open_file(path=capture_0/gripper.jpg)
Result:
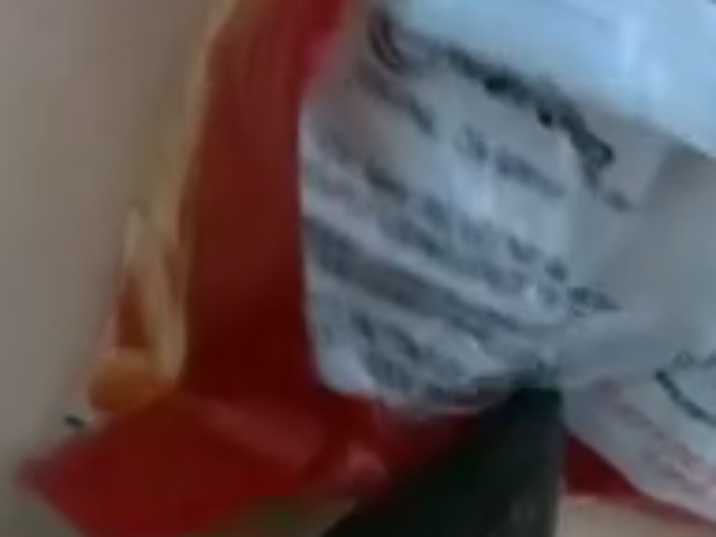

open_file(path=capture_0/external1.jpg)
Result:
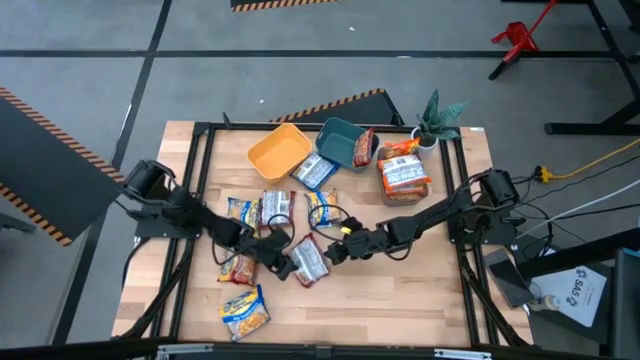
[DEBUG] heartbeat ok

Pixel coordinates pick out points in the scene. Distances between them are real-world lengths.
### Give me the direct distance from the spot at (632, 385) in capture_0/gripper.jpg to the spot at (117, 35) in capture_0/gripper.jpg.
4.9 cm

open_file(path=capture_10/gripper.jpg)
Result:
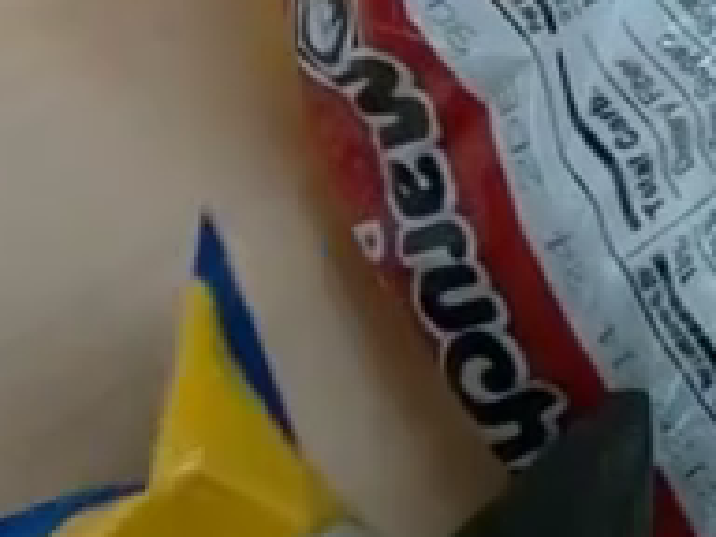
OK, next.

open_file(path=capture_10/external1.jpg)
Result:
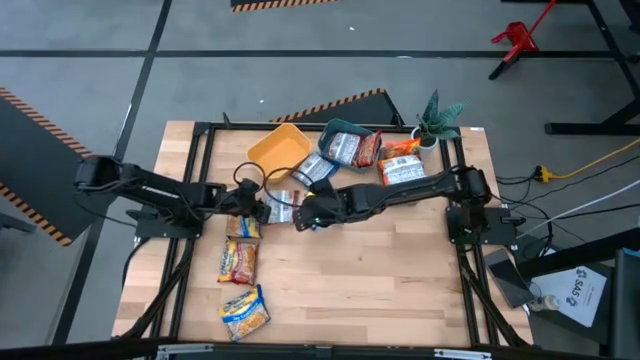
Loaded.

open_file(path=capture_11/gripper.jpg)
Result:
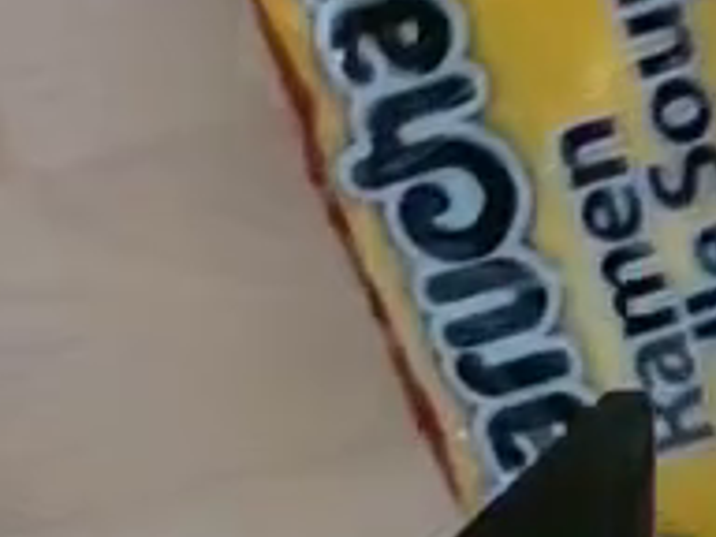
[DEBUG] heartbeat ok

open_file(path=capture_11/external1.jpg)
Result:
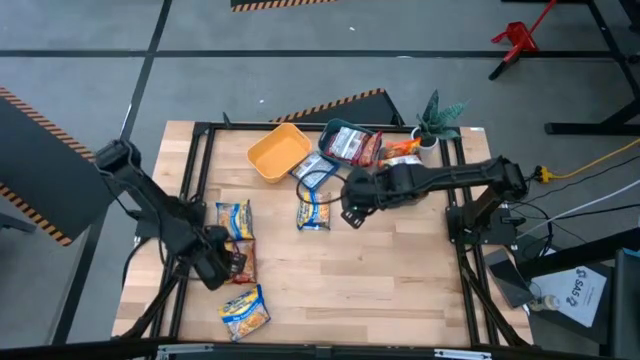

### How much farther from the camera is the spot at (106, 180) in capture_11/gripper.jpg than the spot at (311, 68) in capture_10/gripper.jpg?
4.9 cm

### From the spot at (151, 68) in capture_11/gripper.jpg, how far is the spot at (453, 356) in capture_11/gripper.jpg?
5.4 cm

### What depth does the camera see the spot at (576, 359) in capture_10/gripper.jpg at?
10.5 cm

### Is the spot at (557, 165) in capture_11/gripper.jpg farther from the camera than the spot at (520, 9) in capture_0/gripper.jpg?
yes

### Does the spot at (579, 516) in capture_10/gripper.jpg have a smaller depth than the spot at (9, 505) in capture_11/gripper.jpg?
yes

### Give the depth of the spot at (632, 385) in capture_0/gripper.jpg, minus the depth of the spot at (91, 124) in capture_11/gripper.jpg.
-6.4 cm

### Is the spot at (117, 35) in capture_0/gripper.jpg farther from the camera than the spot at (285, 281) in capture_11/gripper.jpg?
no

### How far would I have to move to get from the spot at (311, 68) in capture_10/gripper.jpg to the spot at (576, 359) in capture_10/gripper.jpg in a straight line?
3.6 cm

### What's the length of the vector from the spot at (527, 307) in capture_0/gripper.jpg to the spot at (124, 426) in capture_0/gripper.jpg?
3.2 cm

